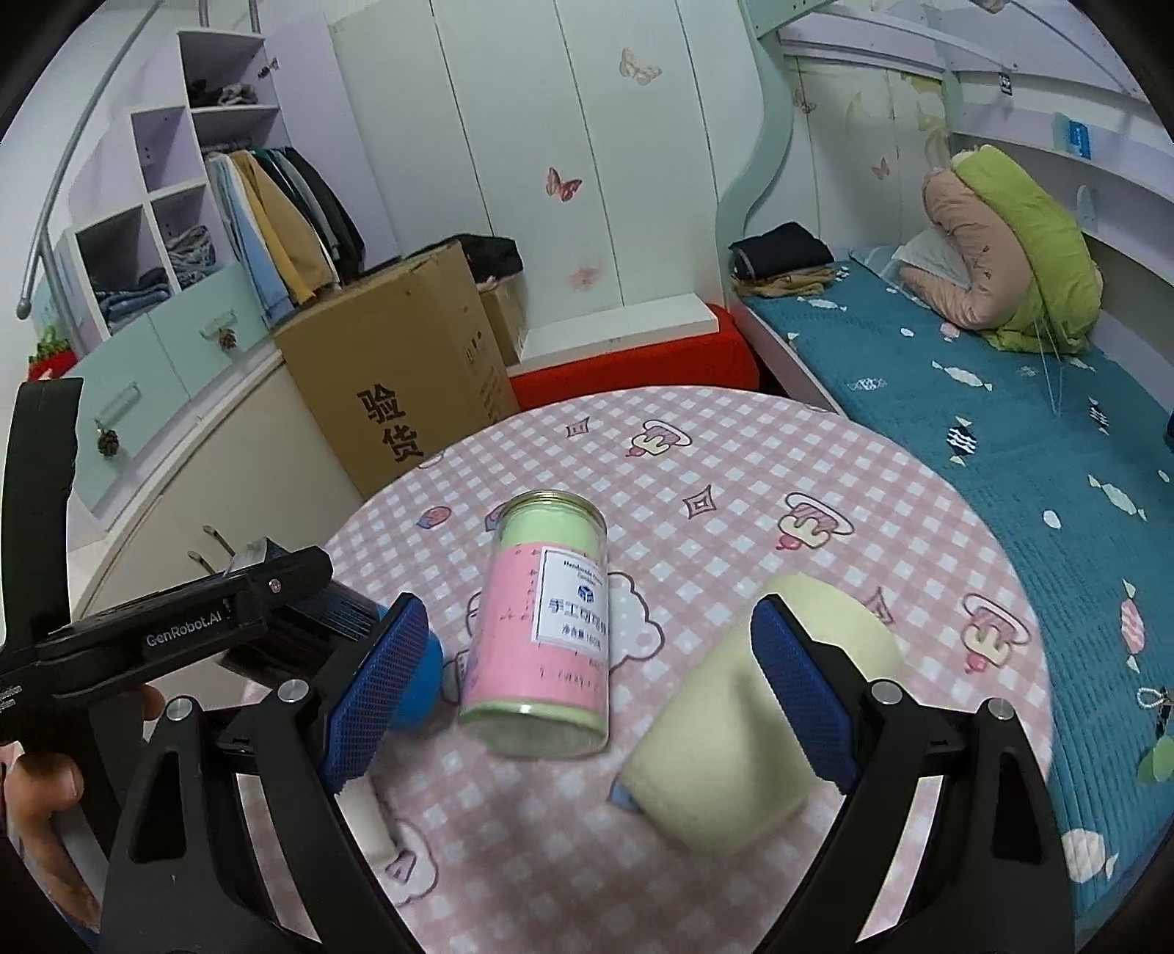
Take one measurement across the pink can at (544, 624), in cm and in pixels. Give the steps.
Real size ≈ 6.2 cm
Edge pixels: (476, 623), (608, 625)
Size in pixels = √((608 − 476)² + (625 − 623)²) = 132 px
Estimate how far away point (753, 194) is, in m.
1.26
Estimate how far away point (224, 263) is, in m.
0.81
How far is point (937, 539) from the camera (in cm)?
22.4
